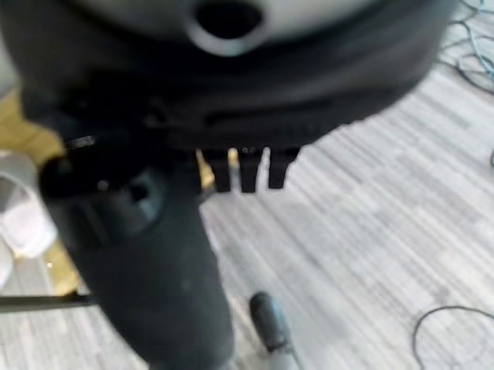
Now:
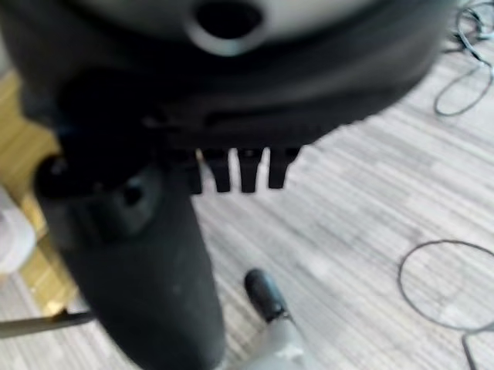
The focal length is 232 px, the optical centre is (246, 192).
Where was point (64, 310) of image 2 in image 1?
[74, 290]
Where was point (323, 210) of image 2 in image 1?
[347, 245]
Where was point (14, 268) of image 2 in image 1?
[36, 254]
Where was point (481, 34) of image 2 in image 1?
out of view
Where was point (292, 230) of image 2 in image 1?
[312, 258]
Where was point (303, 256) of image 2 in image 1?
[318, 289]
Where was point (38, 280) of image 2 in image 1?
[56, 257]
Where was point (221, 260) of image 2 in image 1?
[233, 273]
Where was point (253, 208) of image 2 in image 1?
[275, 227]
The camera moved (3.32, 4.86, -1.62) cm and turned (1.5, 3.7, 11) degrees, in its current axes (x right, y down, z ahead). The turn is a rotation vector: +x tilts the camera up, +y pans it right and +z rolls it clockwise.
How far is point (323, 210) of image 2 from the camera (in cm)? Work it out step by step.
Match in image 1: (347, 245)
Lens distortion: small
With the camera's turn undone = (347, 245) rotated by (-1.5, -3.7, -11) degrees = (339, 231)
Disparity in y = 231 - 210 = 21 px
Pixels from centre = 231 - 192 = 39 px
Depth = (focal length × move down - pixels from centre × move ahead) / disparity = (232 × 4.86 - 39 × (-1.62)) / 21 = (1127.52 - (-63.18)) / 21 = 1190.7 / 21 = 56.7 cm
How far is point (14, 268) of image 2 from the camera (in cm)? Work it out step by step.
Match in image 1: (36, 254)
Lens distortion: small
With the camera's turn undone = (36, 254) rotated by (-1.5, -3.7, -11) degrees = (23, 308)
Disparity in y = 308 - 268 = 40 px
Pixels from centre = 308 - 192 = 116 px
Depth = (focal length × move down - pixels from centre × move ahead) / disparity = (232 × 4.86 - 116 × (-1.62)) / 40 = (1127.52 - (-187.92)) / 40 = 1315.44 / 40 = 32.9 cm
